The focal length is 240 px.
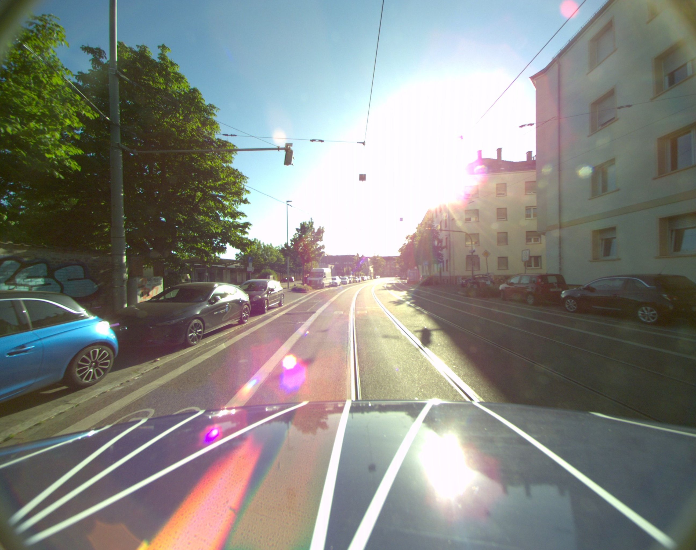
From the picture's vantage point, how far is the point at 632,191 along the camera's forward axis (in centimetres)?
1047

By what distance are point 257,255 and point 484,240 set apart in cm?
4397

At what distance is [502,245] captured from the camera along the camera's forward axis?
31475 mm

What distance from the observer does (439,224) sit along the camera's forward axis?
4019 centimetres

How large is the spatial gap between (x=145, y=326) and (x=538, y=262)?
3896 centimetres

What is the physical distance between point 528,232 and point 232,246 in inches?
1364

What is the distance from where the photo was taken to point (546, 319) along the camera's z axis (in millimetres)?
8557

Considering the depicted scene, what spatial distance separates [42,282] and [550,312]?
16.6 metres

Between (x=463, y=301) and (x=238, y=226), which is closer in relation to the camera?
(x=238, y=226)

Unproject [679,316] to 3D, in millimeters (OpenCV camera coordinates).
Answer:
(9040, 1064, 6691)

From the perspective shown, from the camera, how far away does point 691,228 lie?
8959mm

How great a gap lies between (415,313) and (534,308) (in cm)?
581

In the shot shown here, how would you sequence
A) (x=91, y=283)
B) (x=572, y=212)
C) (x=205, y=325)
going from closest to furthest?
(x=205, y=325) → (x=91, y=283) → (x=572, y=212)

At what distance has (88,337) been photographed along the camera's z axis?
3713 millimetres

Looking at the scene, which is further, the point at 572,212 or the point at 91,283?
the point at 572,212

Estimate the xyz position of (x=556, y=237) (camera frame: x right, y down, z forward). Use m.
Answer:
(12.23, -2.35, 14.43)

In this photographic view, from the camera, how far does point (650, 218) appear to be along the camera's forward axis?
32.3 ft

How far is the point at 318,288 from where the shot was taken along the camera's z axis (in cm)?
3004

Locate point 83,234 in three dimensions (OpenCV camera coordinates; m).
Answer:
(-11.27, -1.82, 10.37)

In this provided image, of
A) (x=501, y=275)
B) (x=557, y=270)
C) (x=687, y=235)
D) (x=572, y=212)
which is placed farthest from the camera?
(x=501, y=275)

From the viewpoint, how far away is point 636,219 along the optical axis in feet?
34.0

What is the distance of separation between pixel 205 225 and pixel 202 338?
536 centimetres

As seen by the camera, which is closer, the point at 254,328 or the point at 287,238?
the point at 254,328
